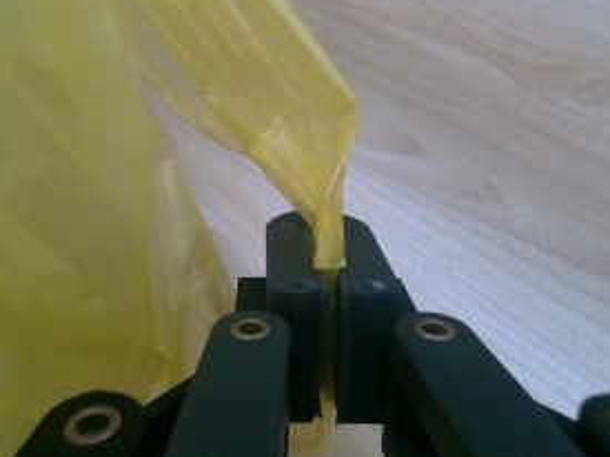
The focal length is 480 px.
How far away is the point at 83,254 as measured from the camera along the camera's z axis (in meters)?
0.200

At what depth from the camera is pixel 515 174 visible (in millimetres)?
187

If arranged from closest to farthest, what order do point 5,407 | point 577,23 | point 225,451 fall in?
point 225,451
point 5,407
point 577,23

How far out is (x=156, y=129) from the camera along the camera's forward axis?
0.223 metres

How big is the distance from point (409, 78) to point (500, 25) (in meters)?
0.046

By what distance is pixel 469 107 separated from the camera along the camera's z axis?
0.203 meters

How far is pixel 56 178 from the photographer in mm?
212

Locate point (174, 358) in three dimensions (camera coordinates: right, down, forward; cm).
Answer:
(-4.9, 4.9, 17.9)

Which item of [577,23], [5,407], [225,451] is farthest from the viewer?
[577,23]

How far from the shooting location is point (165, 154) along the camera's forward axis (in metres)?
0.220

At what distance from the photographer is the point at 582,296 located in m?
0.165

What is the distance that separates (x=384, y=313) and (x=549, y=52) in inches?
7.00

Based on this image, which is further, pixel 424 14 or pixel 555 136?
pixel 424 14

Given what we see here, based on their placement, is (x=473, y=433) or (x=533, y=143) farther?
(x=533, y=143)

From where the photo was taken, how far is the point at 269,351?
0.064m

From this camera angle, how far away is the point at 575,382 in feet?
0.509

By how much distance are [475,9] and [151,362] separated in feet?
0.681

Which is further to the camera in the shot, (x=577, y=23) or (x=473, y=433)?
(x=577, y=23)

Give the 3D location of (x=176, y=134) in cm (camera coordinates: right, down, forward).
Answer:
(-6.1, -4.5, 22.5)

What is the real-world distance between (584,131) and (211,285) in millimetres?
154

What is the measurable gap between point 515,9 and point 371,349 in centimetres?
20.0

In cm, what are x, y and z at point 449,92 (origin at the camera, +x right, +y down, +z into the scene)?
(6.1, -5.8, 20.8)

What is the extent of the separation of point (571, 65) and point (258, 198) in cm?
13.9
